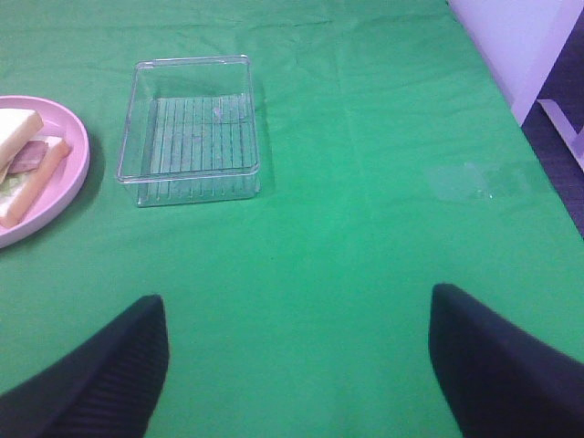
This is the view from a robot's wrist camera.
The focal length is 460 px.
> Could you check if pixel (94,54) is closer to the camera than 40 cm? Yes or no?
No
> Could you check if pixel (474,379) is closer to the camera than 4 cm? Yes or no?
No
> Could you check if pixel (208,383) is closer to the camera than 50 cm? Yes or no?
Yes
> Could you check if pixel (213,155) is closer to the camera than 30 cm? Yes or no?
No
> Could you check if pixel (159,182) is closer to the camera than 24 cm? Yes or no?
No
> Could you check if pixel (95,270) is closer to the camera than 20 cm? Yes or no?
No
